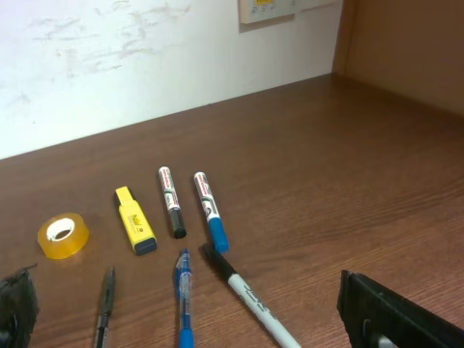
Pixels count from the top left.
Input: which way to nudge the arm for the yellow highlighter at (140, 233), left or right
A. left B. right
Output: A.
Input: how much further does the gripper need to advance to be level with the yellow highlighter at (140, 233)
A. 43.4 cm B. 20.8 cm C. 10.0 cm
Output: B.
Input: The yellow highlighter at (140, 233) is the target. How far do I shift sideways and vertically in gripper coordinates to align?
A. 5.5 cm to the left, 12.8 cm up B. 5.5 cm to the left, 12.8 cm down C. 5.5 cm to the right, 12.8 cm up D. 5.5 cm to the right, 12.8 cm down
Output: B.
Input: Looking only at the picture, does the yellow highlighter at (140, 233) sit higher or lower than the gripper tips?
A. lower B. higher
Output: B.
